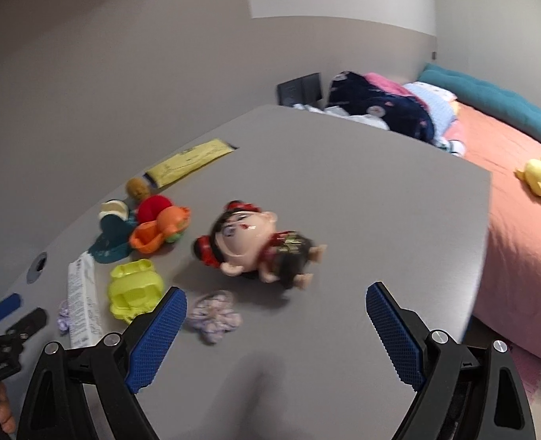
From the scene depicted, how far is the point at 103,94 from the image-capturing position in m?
0.283

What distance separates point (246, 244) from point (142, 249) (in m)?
0.130

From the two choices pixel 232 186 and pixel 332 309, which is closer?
pixel 332 309

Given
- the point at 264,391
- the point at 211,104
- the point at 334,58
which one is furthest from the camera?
the point at 334,58

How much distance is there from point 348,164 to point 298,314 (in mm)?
216

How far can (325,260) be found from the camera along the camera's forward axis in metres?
0.212

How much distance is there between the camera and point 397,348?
73 millimetres

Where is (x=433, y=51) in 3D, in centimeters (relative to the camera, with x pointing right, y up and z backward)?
(154.3, 162.7, -151.3)

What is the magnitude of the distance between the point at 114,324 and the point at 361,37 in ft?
3.455

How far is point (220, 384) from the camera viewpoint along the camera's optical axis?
14.5 cm

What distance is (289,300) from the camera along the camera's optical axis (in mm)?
190

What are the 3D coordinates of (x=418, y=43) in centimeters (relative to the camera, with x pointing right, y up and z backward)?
(105.2, 127.0, -115.5)

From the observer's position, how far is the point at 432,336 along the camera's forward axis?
0.210 feet

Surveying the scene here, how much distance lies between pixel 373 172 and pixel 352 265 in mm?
150

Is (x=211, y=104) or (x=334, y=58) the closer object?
(x=211, y=104)

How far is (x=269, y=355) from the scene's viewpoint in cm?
15.8

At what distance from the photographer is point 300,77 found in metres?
0.570

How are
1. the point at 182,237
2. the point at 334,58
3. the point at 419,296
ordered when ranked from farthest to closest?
the point at 334,58 → the point at 182,237 → the point at 419,296

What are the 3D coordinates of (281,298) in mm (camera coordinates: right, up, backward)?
(9, -64, -191)

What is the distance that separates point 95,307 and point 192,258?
123 mm

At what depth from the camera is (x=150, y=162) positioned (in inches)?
15.99

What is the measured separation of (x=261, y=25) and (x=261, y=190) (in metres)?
0.416
